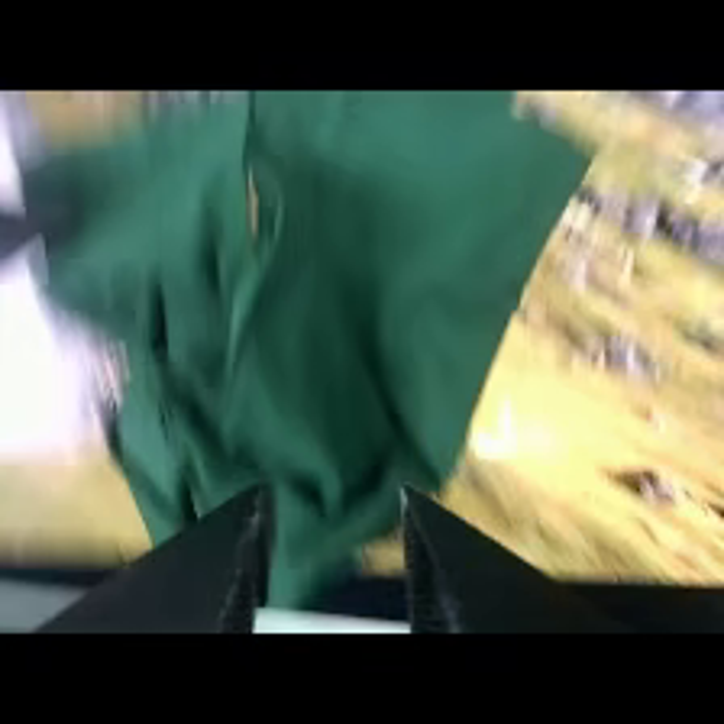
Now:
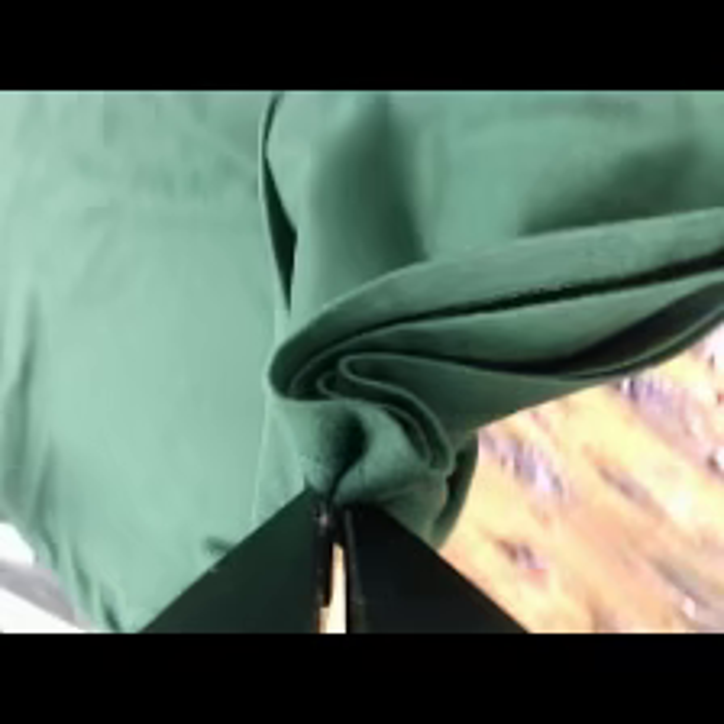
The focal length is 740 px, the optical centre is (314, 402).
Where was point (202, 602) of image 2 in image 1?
on the gripper
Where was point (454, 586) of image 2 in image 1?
on the gripper
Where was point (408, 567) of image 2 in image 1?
on the gripper
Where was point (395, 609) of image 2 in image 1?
on the gripper
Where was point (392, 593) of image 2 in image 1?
on the gripper
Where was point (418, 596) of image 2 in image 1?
on the gripper
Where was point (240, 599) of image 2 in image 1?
on the gripper
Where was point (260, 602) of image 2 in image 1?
on the gripper
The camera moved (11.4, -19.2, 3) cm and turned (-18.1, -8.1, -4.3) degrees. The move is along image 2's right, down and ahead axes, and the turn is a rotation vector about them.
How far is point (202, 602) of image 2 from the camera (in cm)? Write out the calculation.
Match in image 1: it moves with the camera, so can't triangulate
Estimated depth ≈ 12.8 cm
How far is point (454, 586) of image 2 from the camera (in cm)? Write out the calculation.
Match in image 1: it moves with the camera, so can't triangulate
Estimated depth ≈ 13.5 cm
